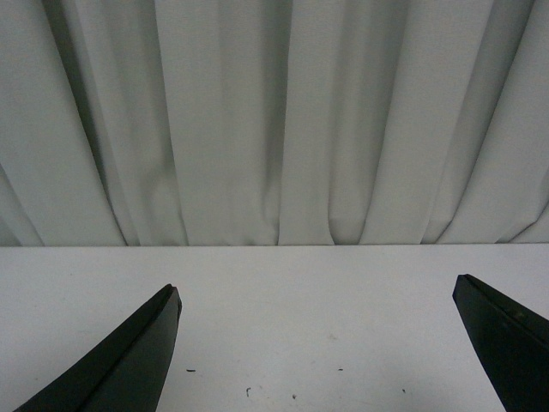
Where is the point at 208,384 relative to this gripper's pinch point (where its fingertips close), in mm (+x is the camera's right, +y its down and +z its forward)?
(-74, 153, 241)

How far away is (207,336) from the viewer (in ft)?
1.281

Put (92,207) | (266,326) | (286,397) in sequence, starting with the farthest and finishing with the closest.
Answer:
(92,207) > (266,326) > (286,397)

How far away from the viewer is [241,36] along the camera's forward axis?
353 mm

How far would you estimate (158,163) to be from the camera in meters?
0.453

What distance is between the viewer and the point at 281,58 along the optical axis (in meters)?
0.380

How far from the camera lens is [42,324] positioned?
408 mm

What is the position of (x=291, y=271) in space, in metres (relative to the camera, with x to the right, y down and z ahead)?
(0.023, 0.087, 0.485)

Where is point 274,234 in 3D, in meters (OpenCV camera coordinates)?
(-0.001, 0.038, 0.522)

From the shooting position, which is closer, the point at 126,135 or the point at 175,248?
the point at 126,135

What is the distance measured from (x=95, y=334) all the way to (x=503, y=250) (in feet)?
1.921

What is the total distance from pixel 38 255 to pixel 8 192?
0.333 feet

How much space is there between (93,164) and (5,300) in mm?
209

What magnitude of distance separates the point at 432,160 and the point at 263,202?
0.745 ft

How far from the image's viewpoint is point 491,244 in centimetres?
53.7

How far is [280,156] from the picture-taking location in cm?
44.8

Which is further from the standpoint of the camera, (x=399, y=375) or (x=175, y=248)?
(x=175, y=248)

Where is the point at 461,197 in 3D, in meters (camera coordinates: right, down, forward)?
(0.265, -0.017, 0.483)

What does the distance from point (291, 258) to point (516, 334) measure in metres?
0.435

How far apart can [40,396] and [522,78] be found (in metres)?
0.468

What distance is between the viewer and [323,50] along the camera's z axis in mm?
349

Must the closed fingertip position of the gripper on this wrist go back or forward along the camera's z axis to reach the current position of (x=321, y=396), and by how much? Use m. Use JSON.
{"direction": "forward", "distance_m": 0.231}

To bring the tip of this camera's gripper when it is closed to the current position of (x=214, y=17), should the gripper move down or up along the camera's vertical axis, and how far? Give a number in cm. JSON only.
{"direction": "up", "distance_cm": 21.2}

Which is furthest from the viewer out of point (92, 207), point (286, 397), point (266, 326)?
point (92, 207)

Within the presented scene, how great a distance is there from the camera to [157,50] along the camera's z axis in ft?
1.224

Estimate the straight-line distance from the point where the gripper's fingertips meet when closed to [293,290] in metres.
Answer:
0.364

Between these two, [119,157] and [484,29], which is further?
[119,157]
